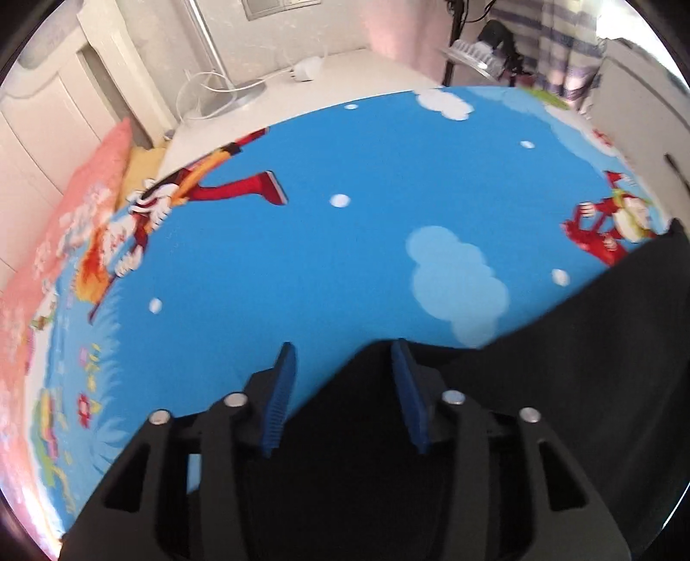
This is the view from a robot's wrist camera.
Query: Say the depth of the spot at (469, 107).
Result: 241 mm.
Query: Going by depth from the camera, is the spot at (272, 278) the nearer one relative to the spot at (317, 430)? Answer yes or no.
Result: No.
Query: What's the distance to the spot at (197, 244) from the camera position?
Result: 198 mm.
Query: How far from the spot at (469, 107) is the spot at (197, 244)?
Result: 329 mm.
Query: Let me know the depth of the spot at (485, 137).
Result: 212 mm.
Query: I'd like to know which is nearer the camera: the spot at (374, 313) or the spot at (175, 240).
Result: The spot at (374, 313).
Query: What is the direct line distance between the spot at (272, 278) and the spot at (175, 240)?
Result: 117 mm.
